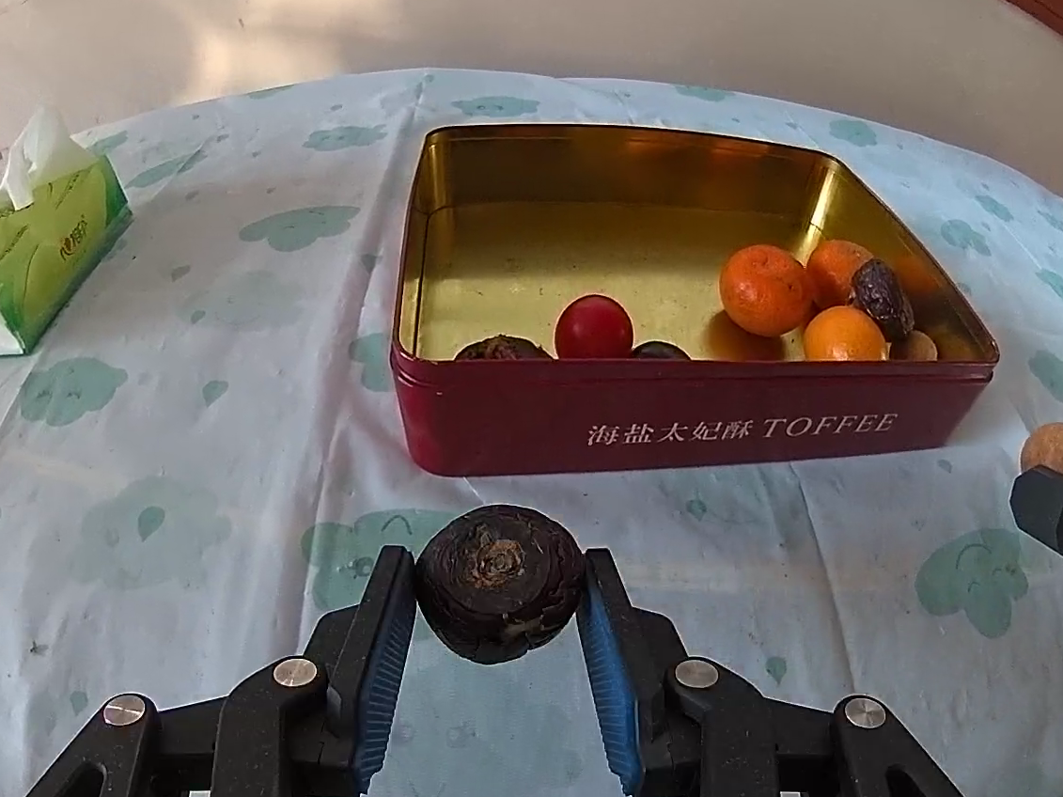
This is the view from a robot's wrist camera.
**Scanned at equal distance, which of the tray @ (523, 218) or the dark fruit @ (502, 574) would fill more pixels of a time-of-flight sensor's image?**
the tray

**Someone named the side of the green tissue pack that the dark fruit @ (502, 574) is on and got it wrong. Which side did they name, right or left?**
left

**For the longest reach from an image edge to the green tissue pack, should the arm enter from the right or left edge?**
right

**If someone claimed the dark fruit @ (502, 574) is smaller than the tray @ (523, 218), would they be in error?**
no

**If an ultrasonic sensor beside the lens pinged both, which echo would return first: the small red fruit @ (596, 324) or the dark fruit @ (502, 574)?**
the dark fruit

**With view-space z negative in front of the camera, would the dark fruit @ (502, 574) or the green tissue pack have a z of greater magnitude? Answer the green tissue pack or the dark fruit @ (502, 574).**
the green tissue pack

